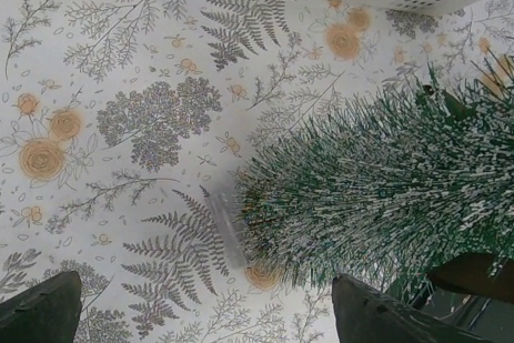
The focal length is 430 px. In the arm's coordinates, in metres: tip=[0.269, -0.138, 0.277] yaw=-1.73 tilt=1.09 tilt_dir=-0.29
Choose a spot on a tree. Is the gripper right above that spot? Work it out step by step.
Tree: at (385, 190)
Spot straight below the gripper: (136, 305)
Gap right in the picture: about 0.100 m
Gap up in the picture: about 0.052 m
Picture right, in the arm's axes = (cos(yaw), sin(yaw)) = (cos(-1.73), sin(-1.73)) = (-0.159, -0.987)
Picture up, in the arm's axes = (-sin(yaw), cos(yaw)) = (0.987, -0.159)
Move = gap right * picture right + gap up * picture up = 0.100 * (-0.159, -0.987) + 0.052 * (0.987, -0.159) = (0.035, -0.107) m
Goal = tip + move = (0.269, -0.138) + (0.035, -0.107) = (0.304, -0.245) m
Length of the move = sqrt(0.035^2 + (-0.107)^2) = 0.113 m
Lined up (within 0.02 m)? 0.113 >= 0.02, so no
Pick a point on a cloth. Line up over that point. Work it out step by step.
Cloth: at (41, 57)
Spot straight below the gripper: (136, 305)
Gap right in the picture: about -0.103 m
Gap up in the picture: about 0.235 m
Picture right, in the arm's axes = (cos(yaw), sin(yaw)) = (cos(-1.73), sin(-1.73)) = (-0.159, -0.987)
Picture up, in the arm's axes = (-sin(yaw), cos(yaw)) = (0.987, -0.159)
Move = gap right * picture right + gap up * picture up = -0.103 * (-0.159, -0.987) + 0.235 * (0.987, -0.159) = (0.248, 0.064) m
Goal = tip + move = (0.269, -0.138) + (0.248, 0.064) = (0.517, -0.074) m
Length of the move = sqrt(0.248^2 + 0.064^2) = 0.256 m
Lined up already (within 0.02 m)? 0.256 >= 0.02, so no
